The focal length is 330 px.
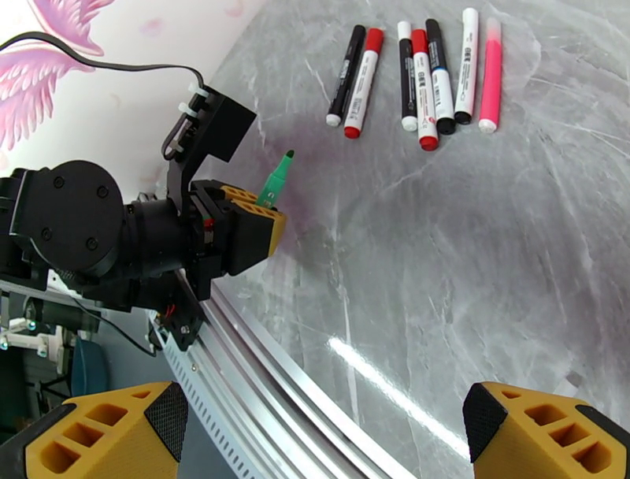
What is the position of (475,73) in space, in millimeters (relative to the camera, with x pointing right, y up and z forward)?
(132, 145, 239)

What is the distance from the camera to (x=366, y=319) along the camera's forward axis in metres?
0.266

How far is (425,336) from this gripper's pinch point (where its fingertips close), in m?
0.162

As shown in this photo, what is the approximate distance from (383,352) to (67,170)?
0.251 m

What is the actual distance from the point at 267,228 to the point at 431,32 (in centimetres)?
25.1

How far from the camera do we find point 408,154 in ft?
0.906

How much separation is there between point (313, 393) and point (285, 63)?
0.419 meters

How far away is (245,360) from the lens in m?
0.339

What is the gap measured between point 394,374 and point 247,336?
172mm

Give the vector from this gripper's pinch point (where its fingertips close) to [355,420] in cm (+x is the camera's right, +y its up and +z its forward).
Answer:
(2.4, -10.0, 15.6)

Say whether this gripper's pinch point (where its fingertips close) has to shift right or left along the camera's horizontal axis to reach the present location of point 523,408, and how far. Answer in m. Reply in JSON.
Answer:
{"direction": "right", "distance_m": 0.050}

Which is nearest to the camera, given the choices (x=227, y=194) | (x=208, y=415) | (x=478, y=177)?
(x=478, y=177)

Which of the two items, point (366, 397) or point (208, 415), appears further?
point (208, 415)

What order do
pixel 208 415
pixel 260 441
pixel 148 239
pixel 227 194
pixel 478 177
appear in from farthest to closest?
pixel 208 415 > pixel 260 441 > pixel 227 194 > pixel 478 177 > pixel 148 239

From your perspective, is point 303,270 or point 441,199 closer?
point 441,199

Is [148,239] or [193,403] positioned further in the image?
[193,403]

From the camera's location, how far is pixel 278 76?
1.397 feet

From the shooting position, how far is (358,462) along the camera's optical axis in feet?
0.766

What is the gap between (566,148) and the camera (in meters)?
0.191

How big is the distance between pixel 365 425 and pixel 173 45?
0.701 metres

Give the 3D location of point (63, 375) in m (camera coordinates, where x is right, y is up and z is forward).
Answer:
(-1.042, -0.537, 0.904)

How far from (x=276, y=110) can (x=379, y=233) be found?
0.764ft

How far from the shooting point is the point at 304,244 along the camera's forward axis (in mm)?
324

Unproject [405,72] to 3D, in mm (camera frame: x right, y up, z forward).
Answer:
(77, 159, 280)

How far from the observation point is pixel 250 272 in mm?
361

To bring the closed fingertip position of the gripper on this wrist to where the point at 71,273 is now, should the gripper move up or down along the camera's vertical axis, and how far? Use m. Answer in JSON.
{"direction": "up", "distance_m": 0.031}

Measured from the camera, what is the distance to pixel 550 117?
0.201 meters
